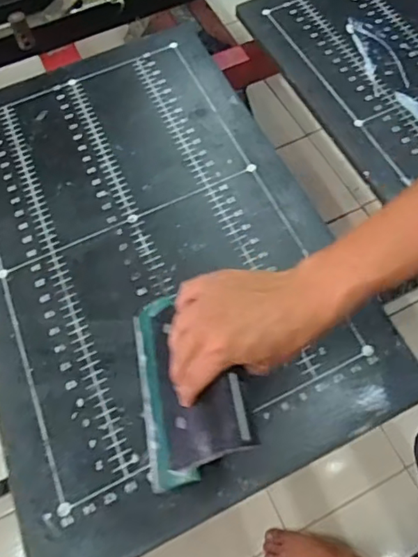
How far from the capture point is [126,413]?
1.801ft

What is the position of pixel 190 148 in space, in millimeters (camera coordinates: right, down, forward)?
(-25, -172, 670)

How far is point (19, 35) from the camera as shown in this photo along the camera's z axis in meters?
0.73

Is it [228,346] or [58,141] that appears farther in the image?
[58,141]

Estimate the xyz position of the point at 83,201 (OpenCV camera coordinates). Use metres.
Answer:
(-0.156, -0.098, 0.649)

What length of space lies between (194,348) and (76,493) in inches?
7.42

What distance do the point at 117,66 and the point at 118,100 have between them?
0.07 metres

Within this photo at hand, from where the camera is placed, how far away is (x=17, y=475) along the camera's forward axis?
0.53m

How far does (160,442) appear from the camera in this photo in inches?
20.27

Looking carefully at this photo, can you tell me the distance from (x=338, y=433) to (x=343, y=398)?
32mm

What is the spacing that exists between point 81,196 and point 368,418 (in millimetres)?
404

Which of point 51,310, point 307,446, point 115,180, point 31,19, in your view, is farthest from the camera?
point 31,19

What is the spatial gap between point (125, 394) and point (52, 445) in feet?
0.26

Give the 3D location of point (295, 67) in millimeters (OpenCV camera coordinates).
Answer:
(124, -302, 712)

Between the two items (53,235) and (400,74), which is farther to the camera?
(400,74)

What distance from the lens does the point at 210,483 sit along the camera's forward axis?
51.6cm

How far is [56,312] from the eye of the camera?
591 millimetres

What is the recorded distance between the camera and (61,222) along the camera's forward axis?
2.089 feet

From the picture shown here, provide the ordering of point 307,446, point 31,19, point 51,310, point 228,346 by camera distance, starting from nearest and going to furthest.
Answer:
point 228,346 < point 307,446 < point 51,310 < point 31,19

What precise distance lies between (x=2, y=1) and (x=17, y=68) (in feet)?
0.46

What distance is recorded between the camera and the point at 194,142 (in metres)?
0.67

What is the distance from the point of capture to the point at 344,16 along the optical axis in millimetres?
756

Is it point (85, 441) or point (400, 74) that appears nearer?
point (85, 441)
